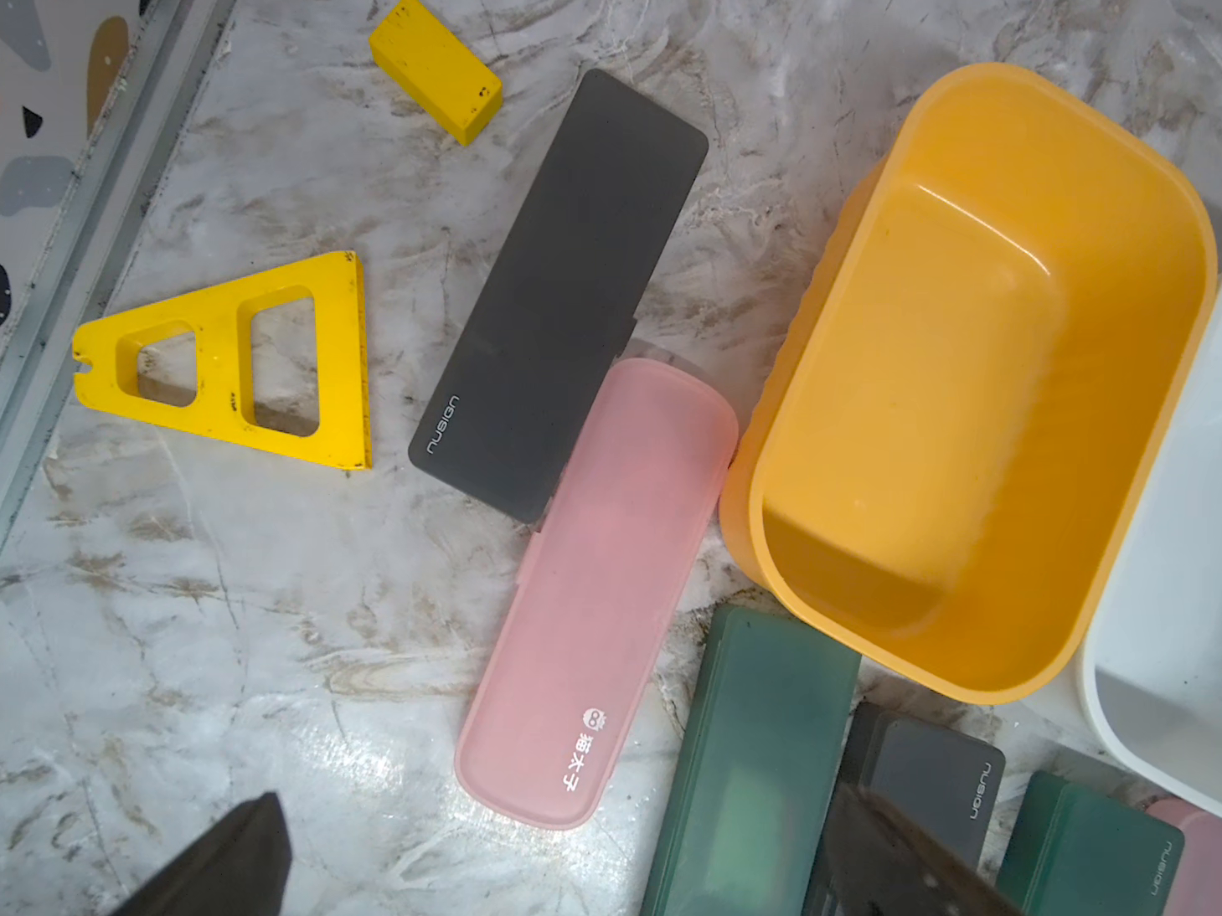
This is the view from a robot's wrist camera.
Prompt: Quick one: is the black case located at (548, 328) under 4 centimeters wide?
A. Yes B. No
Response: B.

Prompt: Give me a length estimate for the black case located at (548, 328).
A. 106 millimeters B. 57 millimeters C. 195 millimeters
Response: C.

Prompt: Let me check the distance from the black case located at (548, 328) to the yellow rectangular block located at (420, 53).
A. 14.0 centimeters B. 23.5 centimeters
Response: A.

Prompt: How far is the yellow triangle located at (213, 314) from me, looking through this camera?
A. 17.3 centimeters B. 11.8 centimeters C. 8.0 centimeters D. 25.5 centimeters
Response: D.

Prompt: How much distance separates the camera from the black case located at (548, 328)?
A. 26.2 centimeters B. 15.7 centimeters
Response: A.

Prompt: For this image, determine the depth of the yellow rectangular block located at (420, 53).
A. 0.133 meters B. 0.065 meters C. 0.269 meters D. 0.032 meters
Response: C.

